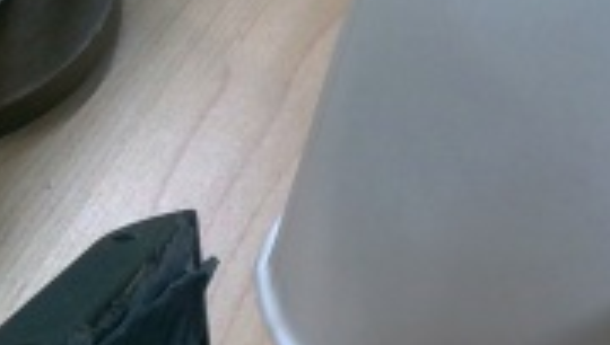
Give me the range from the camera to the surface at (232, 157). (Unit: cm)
19.0cm
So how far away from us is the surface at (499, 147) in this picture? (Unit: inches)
3.1in
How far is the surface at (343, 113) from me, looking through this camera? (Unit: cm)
9.7cm
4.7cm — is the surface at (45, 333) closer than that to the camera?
no
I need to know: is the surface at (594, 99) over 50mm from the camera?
yes
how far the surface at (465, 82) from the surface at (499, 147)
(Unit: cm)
0.8cm
